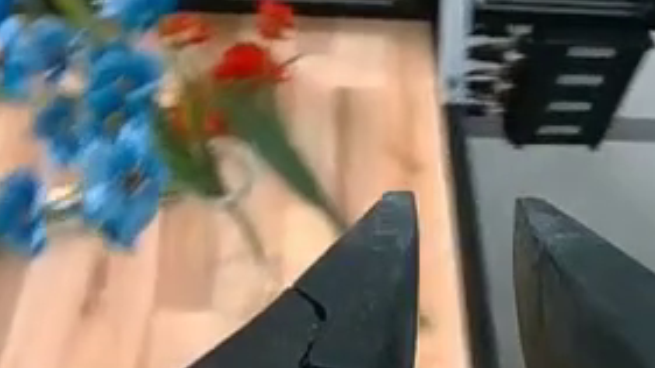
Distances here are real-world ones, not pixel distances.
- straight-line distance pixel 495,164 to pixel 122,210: 148.4cm
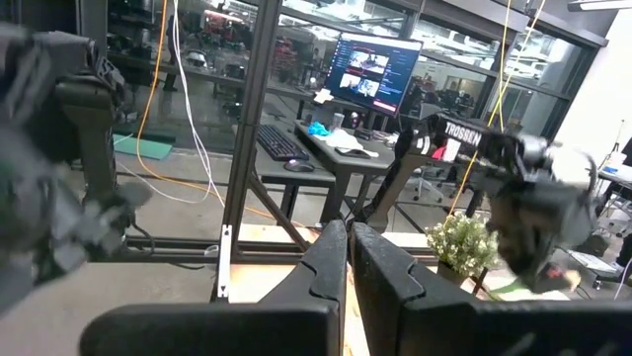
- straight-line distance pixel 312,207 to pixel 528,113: 374.0cm
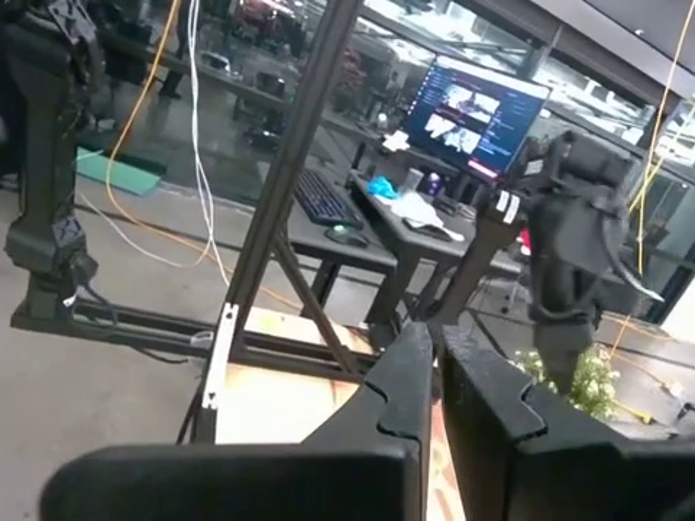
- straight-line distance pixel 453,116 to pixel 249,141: 232.9cm
